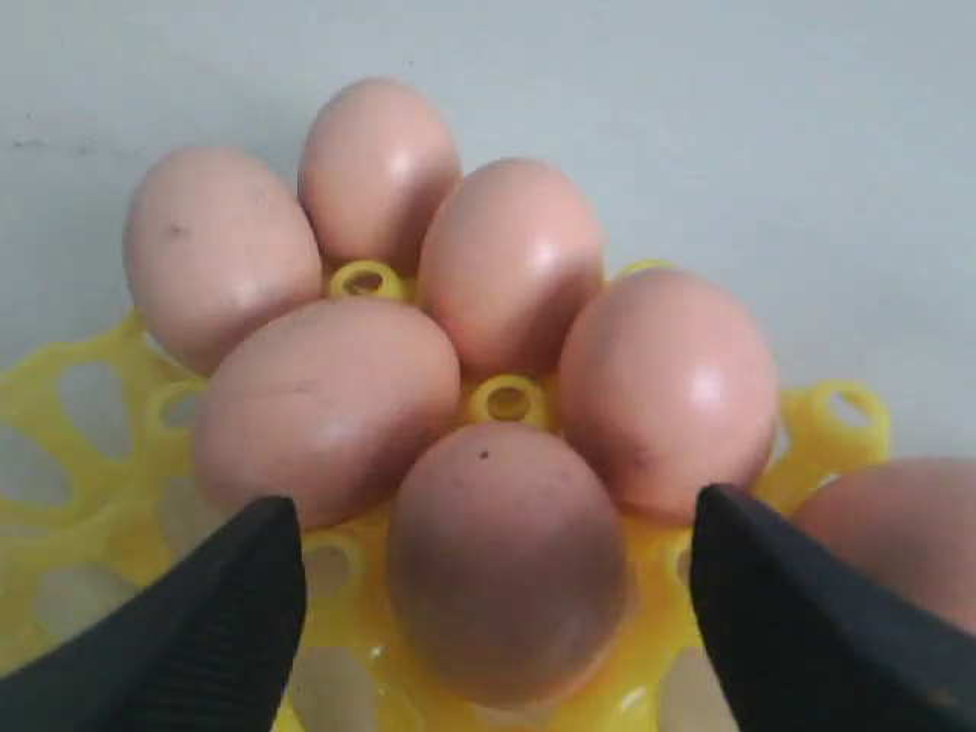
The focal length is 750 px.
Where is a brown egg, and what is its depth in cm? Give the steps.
Position in the image: (504, 557)
Endpoints: (412, 471), (601, 660)
Size in pixels = √((601 − 412)² + (660 − 471)²) = 267 px
Actual size ≈ 4.2 cm
Distance from the camera = focal length × actual size / size in pixels = 750 × 4.2 / 267 = 11.8 cm
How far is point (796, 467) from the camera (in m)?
0.15
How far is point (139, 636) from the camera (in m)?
0.08
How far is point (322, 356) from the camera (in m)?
0.14
